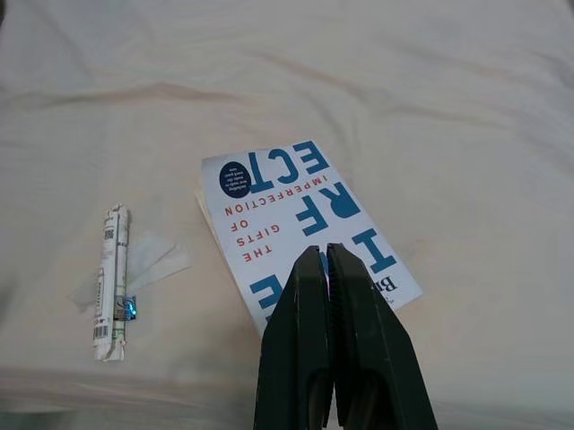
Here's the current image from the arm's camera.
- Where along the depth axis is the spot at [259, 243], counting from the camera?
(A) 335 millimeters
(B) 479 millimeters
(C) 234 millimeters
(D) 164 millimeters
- A
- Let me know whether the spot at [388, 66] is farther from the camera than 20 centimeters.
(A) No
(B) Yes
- B
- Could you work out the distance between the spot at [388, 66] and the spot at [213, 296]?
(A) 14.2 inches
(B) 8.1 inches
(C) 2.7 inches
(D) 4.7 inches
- A
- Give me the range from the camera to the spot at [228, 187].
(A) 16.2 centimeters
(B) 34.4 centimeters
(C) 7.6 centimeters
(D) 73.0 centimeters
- B
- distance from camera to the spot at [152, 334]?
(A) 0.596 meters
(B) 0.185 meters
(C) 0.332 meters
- C
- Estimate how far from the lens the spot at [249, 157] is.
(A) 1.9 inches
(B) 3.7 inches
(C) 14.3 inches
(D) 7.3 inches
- C
